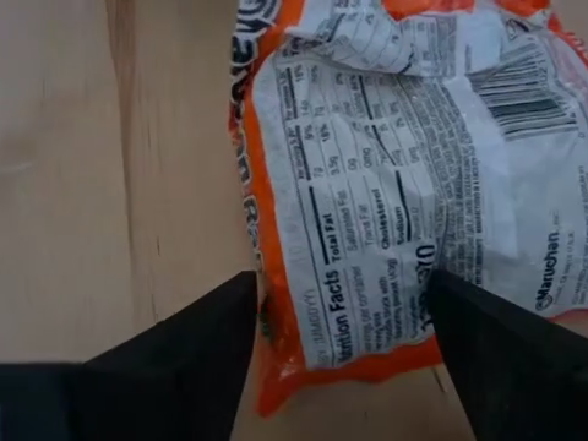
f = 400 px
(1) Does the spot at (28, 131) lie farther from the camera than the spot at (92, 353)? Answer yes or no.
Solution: Yes.
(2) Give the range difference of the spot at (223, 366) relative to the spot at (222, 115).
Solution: -0.065 m.
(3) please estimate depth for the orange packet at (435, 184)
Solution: 0.088 m.
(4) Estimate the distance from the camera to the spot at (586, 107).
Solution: 0.102 m.
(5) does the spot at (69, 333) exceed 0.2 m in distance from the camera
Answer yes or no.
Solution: No.
